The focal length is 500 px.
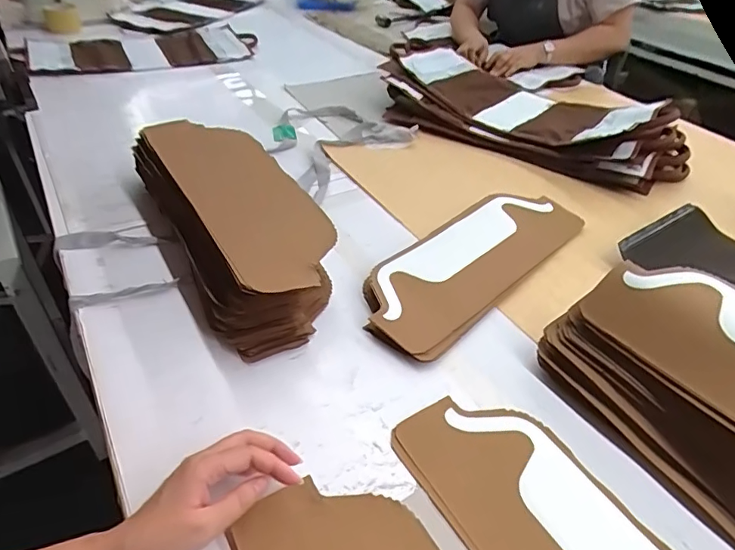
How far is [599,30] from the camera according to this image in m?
1.285

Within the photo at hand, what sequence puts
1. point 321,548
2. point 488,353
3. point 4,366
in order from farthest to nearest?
point 4,366 > point 488,353 > point 321,548

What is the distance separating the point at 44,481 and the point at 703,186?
4.602 feet

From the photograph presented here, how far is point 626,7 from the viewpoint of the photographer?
4.105 feet

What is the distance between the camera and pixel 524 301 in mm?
641

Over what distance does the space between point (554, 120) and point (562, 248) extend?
400 millimetres

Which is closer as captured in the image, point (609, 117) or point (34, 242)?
point (609, 117)

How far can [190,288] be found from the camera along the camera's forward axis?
1.964 ft

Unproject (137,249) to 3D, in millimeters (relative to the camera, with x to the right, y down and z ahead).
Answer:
(-305, -34, 660)

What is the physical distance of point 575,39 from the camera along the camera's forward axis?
4.237 ft

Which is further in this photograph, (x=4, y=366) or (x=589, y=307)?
(x=4, y=366)

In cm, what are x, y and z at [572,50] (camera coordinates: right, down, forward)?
(54.1, -59.1, 131.1)

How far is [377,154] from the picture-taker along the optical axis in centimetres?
94.4

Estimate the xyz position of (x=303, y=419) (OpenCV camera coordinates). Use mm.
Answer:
(-63, 143, 492)

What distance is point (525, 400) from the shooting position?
521 millimetres

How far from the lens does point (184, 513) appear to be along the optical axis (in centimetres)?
36.0

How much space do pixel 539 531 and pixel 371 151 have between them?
27.80 inches

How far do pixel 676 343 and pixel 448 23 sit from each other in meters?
1.317

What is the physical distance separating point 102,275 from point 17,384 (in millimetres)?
713

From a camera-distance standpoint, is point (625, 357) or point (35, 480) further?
point (35, 480)

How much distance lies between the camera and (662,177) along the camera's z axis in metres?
0.894

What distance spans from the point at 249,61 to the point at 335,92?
0.293 m

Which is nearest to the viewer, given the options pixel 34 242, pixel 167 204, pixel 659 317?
pixel 659 317
